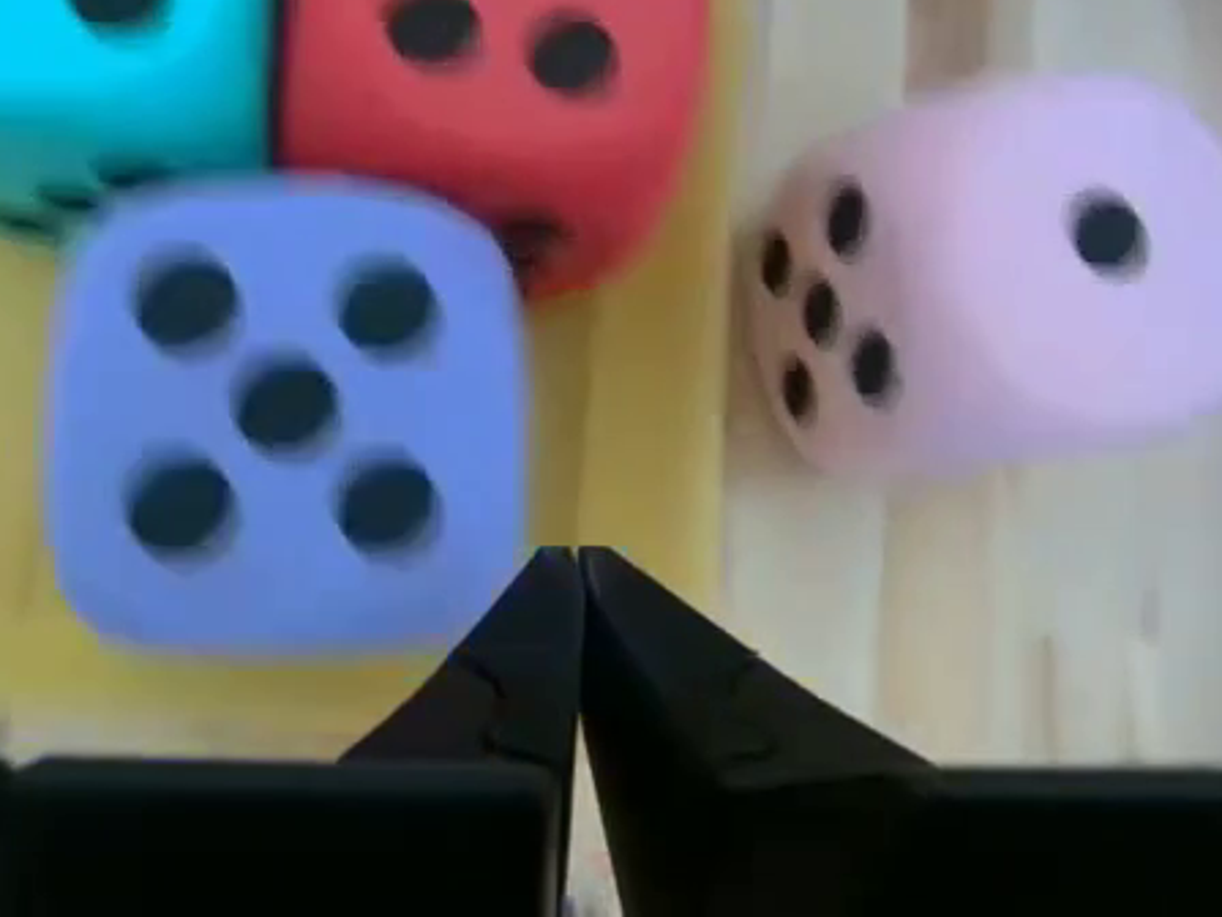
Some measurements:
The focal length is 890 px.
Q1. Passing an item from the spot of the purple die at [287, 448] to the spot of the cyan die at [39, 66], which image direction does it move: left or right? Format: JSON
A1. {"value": "left"}

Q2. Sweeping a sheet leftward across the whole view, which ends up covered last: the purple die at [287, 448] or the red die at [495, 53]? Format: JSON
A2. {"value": "the purple die"}

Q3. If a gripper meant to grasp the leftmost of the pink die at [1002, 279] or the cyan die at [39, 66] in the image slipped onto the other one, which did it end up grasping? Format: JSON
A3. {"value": "the pink die"}

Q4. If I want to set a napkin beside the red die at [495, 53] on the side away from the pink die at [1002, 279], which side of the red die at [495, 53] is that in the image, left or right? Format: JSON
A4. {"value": "left"}

